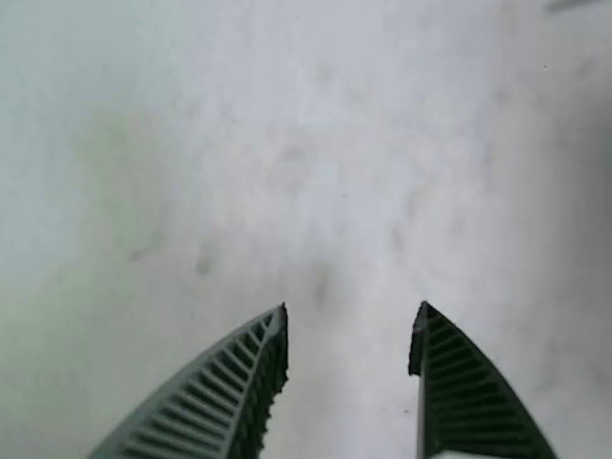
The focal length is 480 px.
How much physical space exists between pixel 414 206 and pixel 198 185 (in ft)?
0.231

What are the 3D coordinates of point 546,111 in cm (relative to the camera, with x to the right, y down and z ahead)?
(7.2, -3.5, 14.4)

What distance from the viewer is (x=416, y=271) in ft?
0.473

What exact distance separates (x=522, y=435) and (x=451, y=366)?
19 millimetres

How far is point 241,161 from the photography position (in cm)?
15.7

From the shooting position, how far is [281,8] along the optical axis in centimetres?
16.0

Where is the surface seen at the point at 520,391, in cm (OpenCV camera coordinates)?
(6.1, 4.6, 13.7)

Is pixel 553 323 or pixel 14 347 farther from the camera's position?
pixel 14 347

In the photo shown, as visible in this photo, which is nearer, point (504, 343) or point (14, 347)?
point (504, 343)

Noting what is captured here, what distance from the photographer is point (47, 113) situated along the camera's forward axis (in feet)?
0.559

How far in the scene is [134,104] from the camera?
16.5cm

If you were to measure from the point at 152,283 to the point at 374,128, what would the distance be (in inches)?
3.45

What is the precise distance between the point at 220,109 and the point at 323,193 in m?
0.045

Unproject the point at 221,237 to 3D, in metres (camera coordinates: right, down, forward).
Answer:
(-0.027, 0.003, 0.156)

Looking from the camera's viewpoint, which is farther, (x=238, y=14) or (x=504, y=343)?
(x=238, y=14)

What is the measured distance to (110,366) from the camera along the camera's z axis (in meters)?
0.157

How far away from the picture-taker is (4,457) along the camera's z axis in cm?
15.7

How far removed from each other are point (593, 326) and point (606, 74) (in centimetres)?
7.4

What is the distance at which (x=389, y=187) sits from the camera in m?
0.149

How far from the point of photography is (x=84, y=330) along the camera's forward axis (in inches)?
6.29

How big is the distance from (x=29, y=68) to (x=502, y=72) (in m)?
0.162
